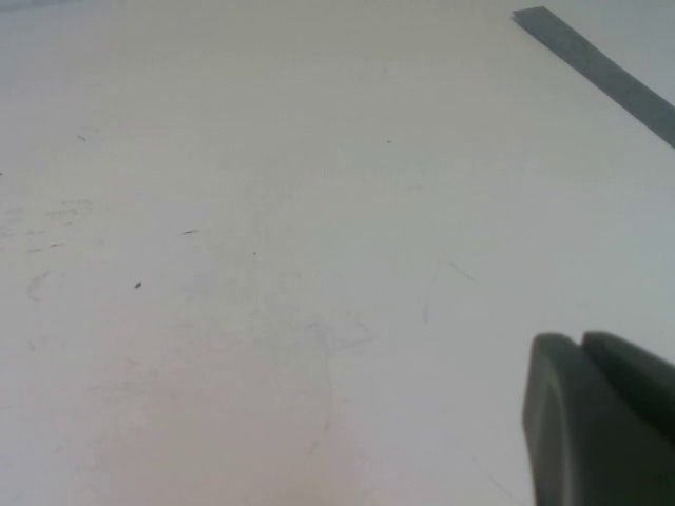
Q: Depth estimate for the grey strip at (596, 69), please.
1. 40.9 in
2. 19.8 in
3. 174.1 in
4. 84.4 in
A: 2
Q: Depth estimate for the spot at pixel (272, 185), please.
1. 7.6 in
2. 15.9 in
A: 2
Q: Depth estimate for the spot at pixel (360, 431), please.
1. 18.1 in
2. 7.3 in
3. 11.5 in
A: 3
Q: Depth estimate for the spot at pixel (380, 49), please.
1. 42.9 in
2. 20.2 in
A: 2
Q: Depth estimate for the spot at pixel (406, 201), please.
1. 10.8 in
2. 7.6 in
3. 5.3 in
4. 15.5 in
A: 4
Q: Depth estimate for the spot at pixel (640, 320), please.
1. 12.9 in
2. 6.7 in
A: 1
